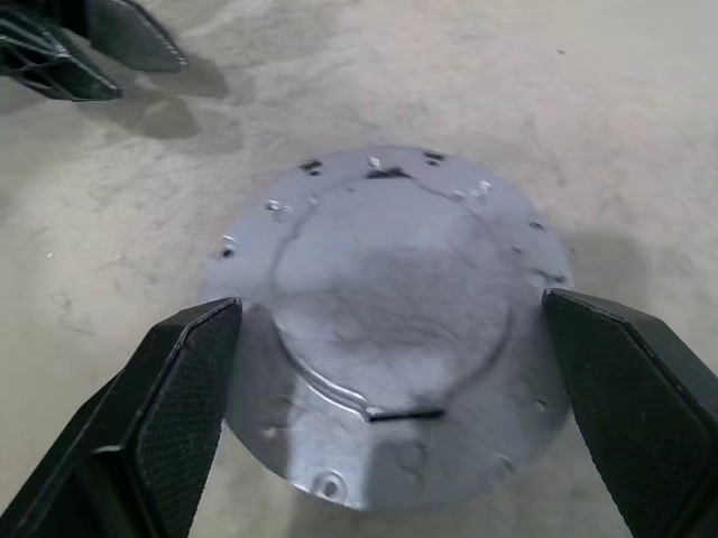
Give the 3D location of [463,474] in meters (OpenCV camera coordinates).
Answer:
(0.021, 0.039, 0.083)

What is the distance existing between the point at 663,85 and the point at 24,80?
0.854 ft

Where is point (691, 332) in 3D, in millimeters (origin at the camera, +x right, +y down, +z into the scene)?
(98, 18, 127)

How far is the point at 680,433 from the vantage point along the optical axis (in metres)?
0.059

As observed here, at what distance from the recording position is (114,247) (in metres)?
0.176

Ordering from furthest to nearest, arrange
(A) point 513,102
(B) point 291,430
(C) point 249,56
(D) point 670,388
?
(C) point 249,56
(A) point 513,102
(B) point 291,430
(D) point 670,388

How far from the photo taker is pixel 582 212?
152 millimetres

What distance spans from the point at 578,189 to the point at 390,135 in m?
0.077

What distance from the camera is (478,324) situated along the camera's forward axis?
96 mm

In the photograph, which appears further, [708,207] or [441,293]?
[708,207]

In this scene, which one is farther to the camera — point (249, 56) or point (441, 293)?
point (249, 56)

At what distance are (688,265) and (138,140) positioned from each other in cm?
23.0

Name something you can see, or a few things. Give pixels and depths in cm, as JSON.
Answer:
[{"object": "dull grey lid", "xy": [393, 291], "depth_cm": 10.1}]

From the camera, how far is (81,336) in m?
0.155

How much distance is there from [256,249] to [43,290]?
0.107 m

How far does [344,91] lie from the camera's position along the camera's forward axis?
0.689ft

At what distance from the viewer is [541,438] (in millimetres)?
88

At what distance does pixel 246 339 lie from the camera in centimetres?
10.2
